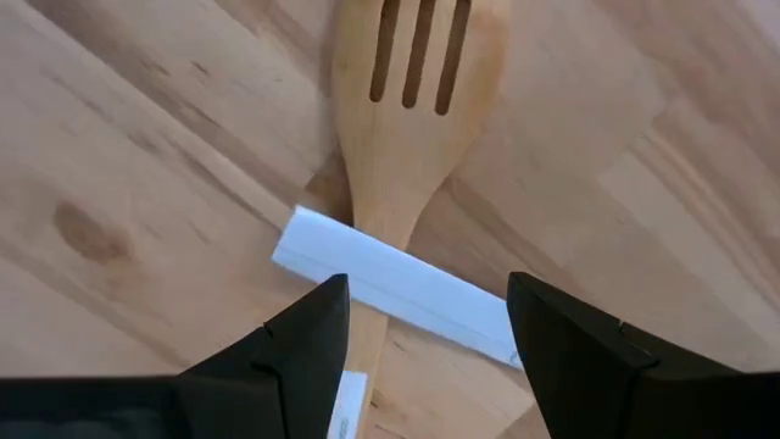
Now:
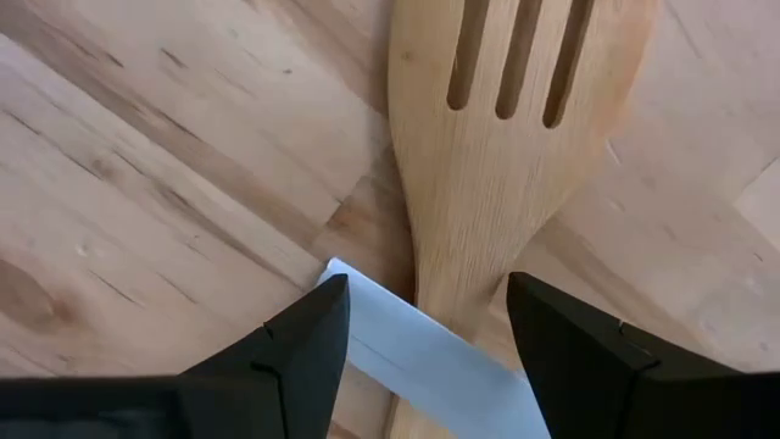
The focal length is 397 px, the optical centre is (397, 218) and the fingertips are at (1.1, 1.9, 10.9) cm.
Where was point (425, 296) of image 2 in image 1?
[359, 227]
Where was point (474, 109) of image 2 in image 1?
[387, 101]
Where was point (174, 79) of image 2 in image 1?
[203, 85]
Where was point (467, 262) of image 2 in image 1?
[388, 208]
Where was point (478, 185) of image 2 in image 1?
[393, 154]
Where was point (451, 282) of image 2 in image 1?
[377, 221]
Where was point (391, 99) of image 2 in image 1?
[335, 95]
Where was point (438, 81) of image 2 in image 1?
[363, 82]
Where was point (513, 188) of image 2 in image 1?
[417, 156]
